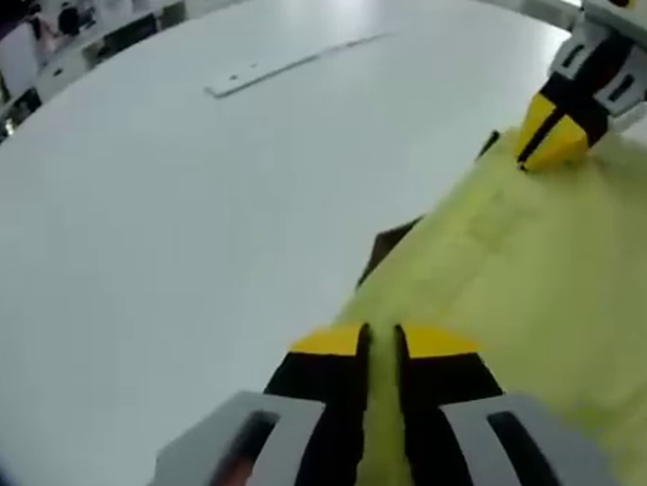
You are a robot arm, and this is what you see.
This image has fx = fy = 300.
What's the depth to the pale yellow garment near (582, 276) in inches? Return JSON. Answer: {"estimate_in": 4.5}
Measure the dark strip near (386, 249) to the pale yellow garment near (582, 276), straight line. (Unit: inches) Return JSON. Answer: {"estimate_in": 4.2}
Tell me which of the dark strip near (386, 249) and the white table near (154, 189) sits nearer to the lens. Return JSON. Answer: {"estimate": "dark strip"}
